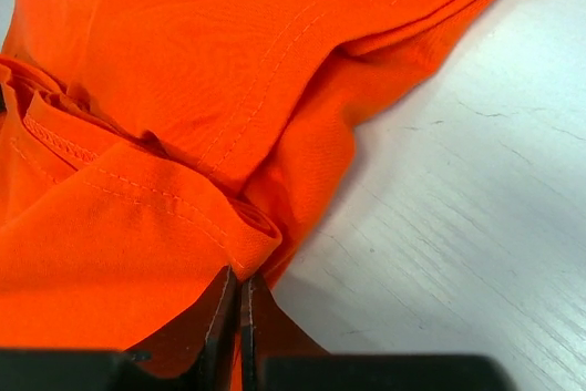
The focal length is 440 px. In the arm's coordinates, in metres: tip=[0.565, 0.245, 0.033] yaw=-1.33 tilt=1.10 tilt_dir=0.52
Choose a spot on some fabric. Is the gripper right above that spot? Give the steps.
Fabric: at (182, 79)
Spot straight below the gripper: (250, 278)
Gap right in the image ≈ -0.010 m
Gap up in the image ≈ 0.065 m
Image right, in the arm's axes = (cos(yaw), sin(yaw)) = (cos(-1.33), sin(-1.33)) = (0.238, -0.971)
Image up, in the arm's axes = (-sin(yaw), cos(yaw)) = (0.971, 0.238)
Move = gap right × image right + gap up × image up = -0.010 × (0.238, -0.971) + 0.065 × (0.971, 0.238) = (0.061, 0.025) m
New position = tip + move = (0.565, 0.245) + (0.061, 0.025) = (0.626, 0.270) m
Distance to move = √(0.061² + 0.025²) = 0.066 m
Lined up (within 0.02 m)? 0.066 ≥ 0.02, so no
